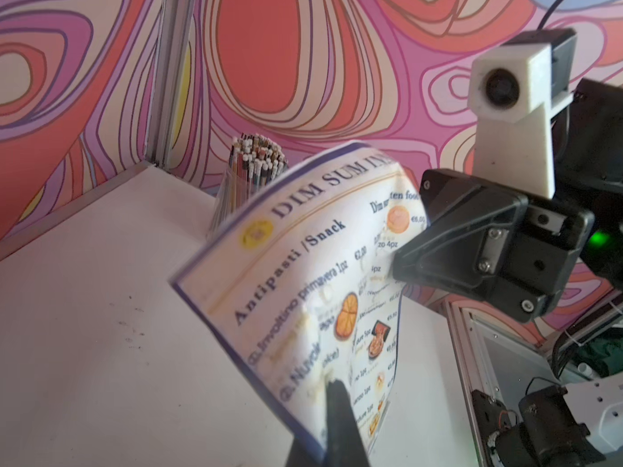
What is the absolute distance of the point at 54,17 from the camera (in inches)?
13.79

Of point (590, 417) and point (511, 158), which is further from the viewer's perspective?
point (590, 417)

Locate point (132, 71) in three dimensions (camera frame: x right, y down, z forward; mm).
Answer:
(-292, -249, 497)

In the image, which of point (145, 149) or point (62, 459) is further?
point (145, 149)

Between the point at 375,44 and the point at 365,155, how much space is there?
1.421 ft

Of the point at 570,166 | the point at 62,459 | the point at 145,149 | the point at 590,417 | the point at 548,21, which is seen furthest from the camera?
the point at 145,149

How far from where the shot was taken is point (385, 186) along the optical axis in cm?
13.8

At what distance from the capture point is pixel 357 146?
13.7 cm

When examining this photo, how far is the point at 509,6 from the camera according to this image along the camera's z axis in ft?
1.367

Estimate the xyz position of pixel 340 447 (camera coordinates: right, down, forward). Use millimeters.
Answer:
(7, 45, 68)

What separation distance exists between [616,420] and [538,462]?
11.5 cm

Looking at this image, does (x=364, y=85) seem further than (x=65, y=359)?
Yes

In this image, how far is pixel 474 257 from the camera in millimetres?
192

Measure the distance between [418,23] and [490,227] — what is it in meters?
0.409

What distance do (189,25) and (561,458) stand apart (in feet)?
2.706

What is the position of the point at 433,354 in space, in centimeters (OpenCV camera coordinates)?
(23.7, 21.9, 57.6)

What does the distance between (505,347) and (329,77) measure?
67.7 centimetres

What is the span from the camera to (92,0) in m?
0.382

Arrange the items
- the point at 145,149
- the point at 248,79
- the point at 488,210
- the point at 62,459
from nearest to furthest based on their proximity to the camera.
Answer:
the point at 488,210, the point at 62,459, the point at 248,79, the point at 145,149

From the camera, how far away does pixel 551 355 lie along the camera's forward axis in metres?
0.707

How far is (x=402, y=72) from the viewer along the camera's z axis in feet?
1.602

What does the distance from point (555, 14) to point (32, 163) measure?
2.451 feet

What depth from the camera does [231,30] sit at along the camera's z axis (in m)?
0.513
